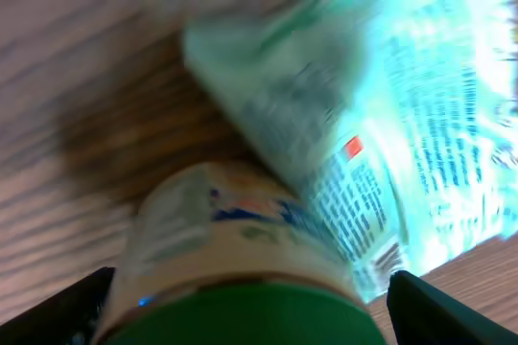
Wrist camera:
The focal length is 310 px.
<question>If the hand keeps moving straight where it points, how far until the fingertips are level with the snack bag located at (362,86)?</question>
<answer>2.9 centimeters</answer>
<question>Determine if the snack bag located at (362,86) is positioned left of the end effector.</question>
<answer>No</answer>
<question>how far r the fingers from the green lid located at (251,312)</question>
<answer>4.3 centimeters</answer>
